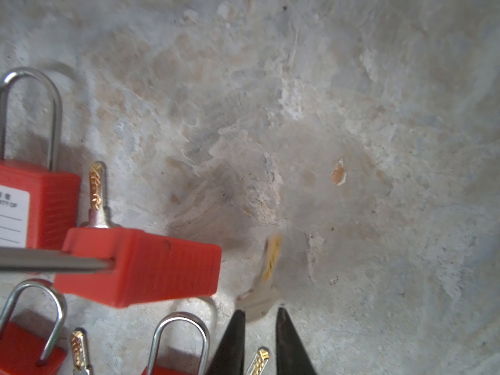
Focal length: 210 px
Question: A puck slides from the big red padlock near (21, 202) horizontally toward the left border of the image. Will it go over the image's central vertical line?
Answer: No

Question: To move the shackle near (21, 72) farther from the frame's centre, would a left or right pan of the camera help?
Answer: Right

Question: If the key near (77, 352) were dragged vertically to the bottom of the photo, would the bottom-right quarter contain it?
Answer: No

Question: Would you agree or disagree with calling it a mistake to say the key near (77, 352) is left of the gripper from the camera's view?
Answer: Disagree

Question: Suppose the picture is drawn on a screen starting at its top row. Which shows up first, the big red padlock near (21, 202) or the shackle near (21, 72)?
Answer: The shackle

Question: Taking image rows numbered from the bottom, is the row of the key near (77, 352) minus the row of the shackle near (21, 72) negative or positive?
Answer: Negative

